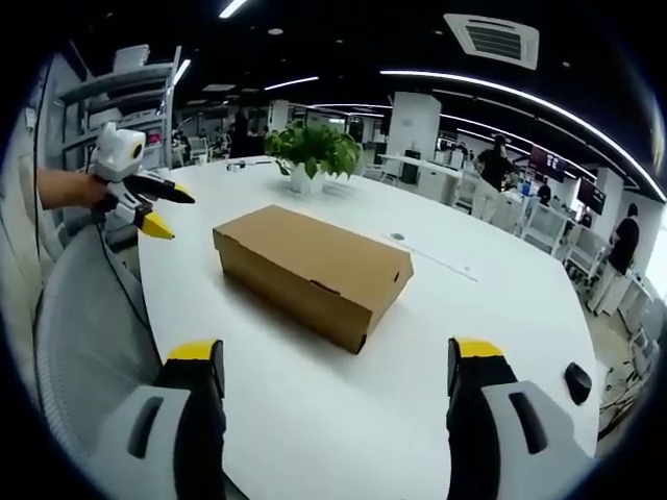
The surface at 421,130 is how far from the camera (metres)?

around 4.838 m

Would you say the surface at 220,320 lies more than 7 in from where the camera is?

yes

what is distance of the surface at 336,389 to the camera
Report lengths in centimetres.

around 21.9 cm

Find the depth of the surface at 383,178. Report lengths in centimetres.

around 421.7 cm

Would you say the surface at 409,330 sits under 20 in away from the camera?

yes

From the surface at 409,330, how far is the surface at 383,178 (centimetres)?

around 426.9 cm

